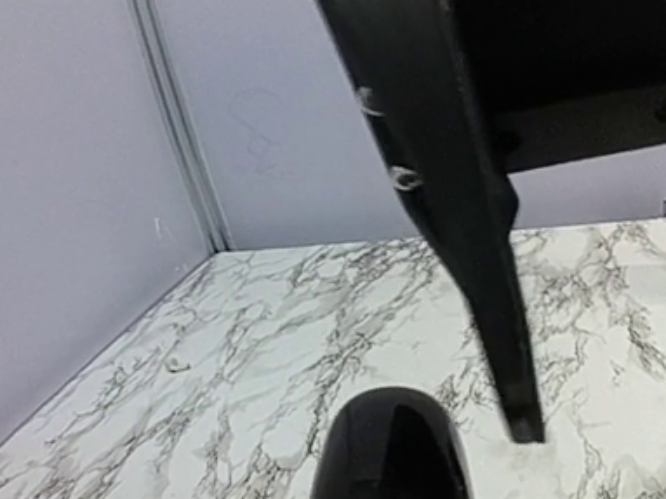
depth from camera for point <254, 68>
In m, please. It's 0.861m away.
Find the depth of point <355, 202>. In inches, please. I'd say 35.1in.
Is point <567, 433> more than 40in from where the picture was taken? nope
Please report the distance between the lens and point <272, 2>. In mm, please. Maybe 799mm.
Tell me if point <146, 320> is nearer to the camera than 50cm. nope
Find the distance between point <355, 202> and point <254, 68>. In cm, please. Straight line: 25.7cm.
